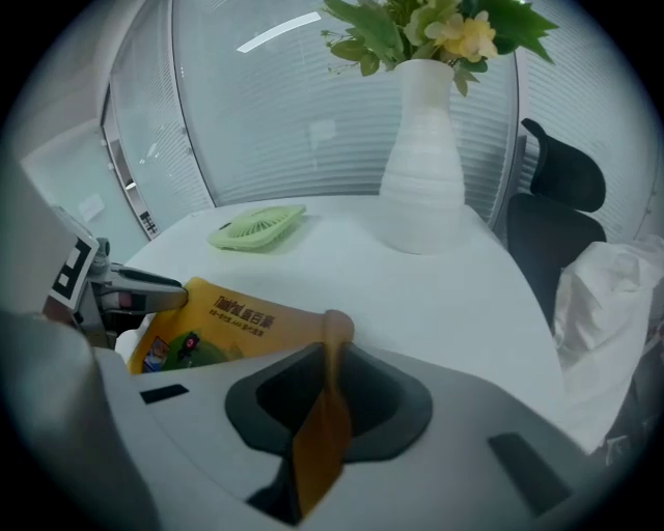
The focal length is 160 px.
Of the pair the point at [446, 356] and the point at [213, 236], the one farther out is the point at [213, 236].
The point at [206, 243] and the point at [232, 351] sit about 29.5 centimeters from each other.
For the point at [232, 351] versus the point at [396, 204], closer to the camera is the point at [232, 351].
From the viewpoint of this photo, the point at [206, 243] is 29.3 centimeters away.
